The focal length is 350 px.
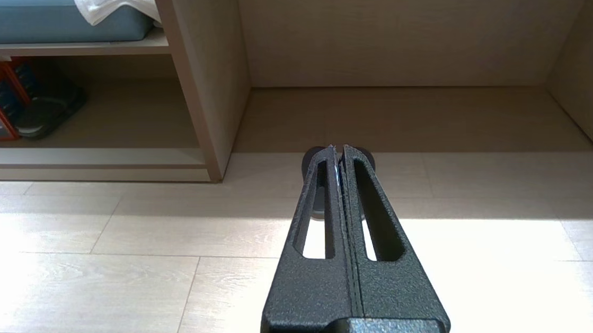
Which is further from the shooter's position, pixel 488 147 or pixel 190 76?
pixel 488 147

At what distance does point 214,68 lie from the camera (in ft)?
3.048

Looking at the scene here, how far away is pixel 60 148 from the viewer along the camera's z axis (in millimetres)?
1074

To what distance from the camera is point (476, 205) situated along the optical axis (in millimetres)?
910

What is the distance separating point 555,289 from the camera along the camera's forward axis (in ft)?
2.405

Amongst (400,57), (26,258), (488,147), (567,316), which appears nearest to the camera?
(567,316)

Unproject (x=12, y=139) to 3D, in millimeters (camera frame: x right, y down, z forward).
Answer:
(-894, -85, 1115)

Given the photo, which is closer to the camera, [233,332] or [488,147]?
[233,332]

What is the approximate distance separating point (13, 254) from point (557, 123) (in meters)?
1.657

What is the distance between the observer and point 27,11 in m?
0.740

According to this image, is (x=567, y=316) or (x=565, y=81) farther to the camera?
(x=565, y=81)

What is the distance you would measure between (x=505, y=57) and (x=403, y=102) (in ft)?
1.319

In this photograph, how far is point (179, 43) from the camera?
734mm

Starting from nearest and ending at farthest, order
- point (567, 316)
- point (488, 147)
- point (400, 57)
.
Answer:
1. point (567, 316)
2. point (488, 147)
3. point (400, 57)

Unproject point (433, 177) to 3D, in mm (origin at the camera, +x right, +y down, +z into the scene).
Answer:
(400, 29, 992)

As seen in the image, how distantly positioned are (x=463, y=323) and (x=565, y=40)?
107.6 centimetres

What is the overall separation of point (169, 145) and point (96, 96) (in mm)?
442

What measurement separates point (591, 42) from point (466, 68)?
36.4 cm

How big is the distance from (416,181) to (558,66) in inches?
29.60

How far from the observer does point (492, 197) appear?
0.927 metres

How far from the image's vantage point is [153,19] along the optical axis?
0.774 meters

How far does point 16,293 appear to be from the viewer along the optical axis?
819 mm

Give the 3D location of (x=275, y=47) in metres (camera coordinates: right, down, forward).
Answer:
(-0.073, -0.437, 1.269)
